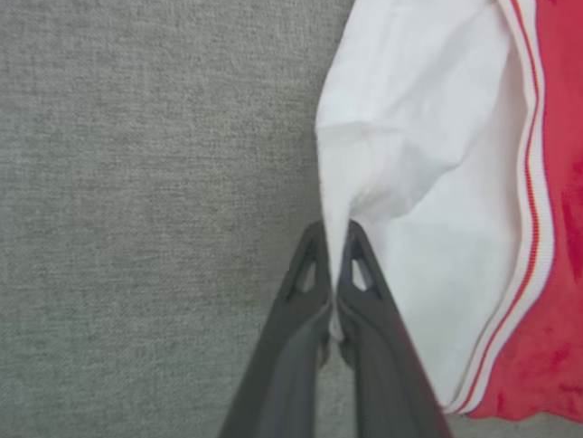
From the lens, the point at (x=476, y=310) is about 154 mm away.
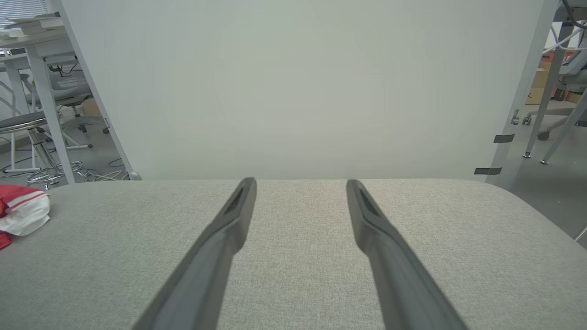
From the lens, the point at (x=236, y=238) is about 82 mm away.
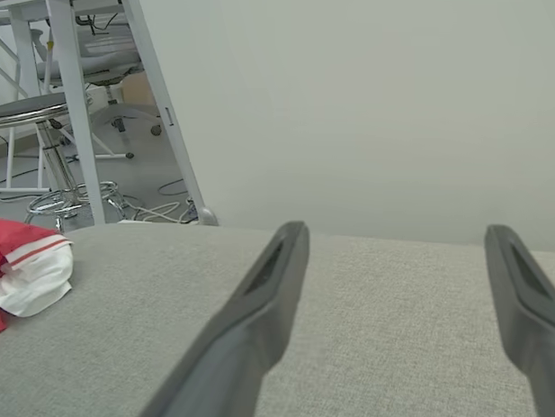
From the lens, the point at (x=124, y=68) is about 2696 mm away.
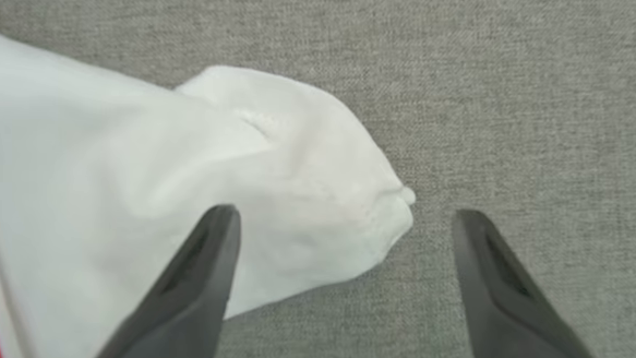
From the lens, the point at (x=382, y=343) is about 146 mm away.
